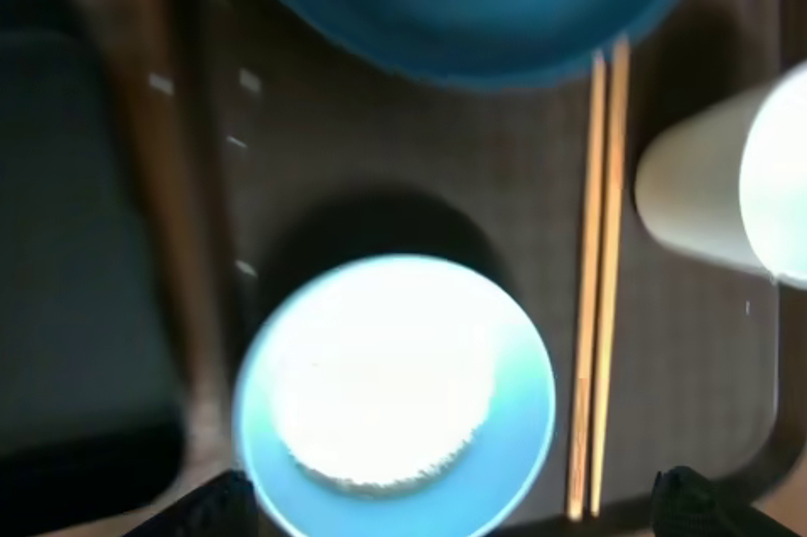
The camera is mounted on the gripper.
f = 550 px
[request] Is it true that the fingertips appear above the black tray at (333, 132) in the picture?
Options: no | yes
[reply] no
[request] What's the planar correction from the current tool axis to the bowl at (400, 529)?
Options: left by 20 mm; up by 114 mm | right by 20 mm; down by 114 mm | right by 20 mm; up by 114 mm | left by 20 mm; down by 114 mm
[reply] left by 20 mm; down by 114 mm
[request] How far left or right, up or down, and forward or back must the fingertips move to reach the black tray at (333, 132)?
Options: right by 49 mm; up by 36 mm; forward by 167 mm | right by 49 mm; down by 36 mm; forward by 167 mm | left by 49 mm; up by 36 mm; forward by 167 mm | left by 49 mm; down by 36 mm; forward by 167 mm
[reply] left by 49 mm; up by 36 mm; forward by 167 mm
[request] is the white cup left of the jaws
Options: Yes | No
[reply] No
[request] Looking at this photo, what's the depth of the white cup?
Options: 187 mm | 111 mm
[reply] 187 mm
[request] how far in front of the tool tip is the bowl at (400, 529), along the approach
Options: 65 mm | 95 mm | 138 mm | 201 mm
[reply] 95 mm
